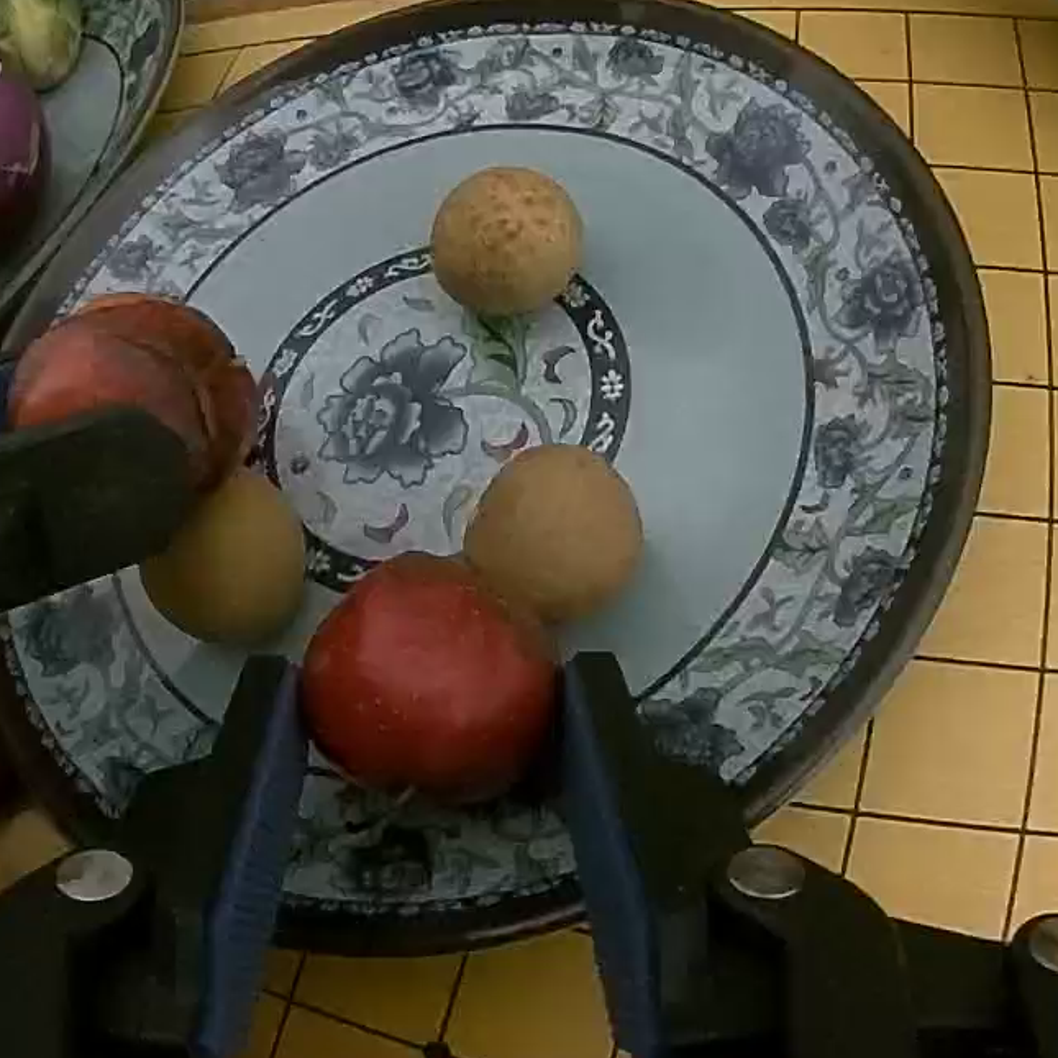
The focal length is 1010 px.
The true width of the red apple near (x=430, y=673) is 2.9cm.
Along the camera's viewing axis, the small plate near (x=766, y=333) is 15.2cm out.
